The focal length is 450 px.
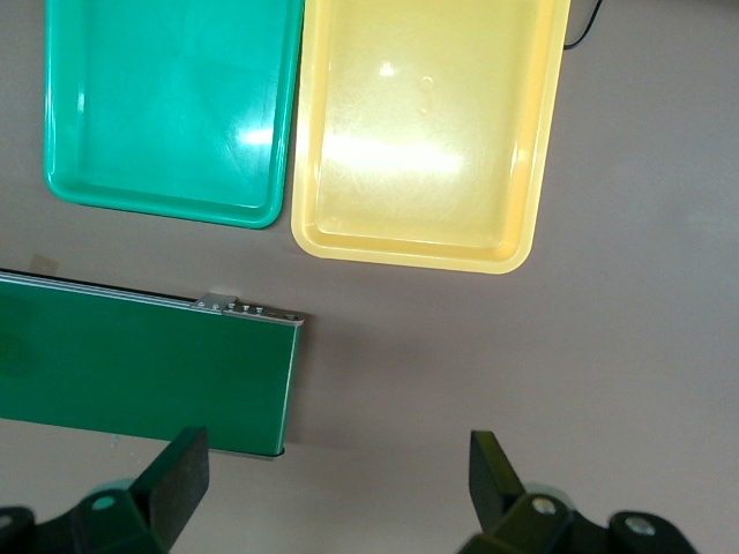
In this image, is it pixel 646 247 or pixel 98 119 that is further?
pixel 646 247

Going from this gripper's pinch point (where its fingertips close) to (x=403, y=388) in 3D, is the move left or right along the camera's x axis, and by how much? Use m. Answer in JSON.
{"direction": "right", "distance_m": 0.049}

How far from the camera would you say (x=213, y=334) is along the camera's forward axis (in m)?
0.46

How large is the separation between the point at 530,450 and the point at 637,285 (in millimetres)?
242

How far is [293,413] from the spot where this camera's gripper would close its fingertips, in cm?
40.5

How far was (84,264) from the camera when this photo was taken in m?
0.51

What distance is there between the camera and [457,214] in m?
0.51

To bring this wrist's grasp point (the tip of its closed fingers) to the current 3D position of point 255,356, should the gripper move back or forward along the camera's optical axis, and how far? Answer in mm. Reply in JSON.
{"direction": "forward", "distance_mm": 299}

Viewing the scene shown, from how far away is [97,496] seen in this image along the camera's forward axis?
0.352ft

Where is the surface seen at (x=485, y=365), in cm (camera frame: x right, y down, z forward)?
(13.7, 10.5, 54.1)

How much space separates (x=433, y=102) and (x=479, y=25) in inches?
3.61

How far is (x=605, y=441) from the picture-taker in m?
0.56

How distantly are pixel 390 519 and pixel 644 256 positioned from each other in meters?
0.45

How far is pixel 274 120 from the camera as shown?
484 mm

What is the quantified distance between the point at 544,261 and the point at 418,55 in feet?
0.89

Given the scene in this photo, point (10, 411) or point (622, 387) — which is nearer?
point (10, 411)

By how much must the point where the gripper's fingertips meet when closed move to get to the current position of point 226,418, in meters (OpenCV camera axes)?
(-0.144, 0.089, 0.311)

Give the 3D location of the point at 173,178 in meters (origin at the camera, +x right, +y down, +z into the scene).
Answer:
(-0.221, -0.112, 0.494)

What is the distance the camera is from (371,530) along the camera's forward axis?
22.79 inches

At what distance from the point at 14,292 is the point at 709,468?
0.84m

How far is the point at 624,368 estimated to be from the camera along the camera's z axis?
0.55m

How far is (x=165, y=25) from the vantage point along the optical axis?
1.531 ft

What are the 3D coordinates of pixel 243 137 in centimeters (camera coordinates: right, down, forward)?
(-14.2, -15.5, 48.9)

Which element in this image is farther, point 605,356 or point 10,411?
point 605,356

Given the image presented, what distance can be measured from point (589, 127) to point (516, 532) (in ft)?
1.66
